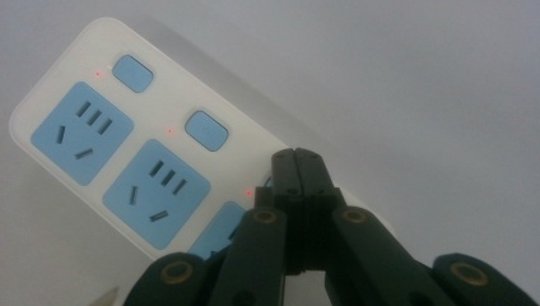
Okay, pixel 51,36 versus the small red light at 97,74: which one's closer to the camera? The small red light at 97,74
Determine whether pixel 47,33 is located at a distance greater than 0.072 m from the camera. Yes
